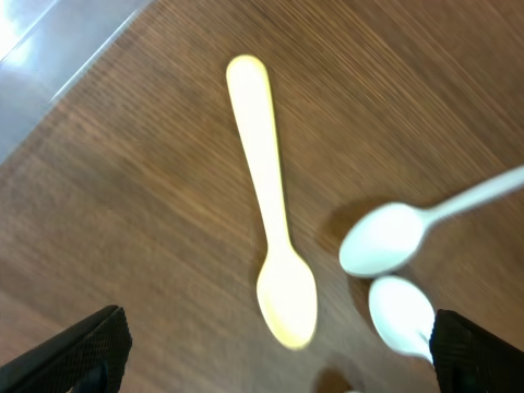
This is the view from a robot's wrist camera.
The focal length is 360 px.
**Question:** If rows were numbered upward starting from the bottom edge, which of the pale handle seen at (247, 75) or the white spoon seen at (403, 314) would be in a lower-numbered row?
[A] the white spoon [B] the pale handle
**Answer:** A

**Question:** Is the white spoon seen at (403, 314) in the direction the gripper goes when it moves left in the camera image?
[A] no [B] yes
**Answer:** A

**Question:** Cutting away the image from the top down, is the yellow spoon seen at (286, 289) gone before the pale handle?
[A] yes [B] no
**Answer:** B

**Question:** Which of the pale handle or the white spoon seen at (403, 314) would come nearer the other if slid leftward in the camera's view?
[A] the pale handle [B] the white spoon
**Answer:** B

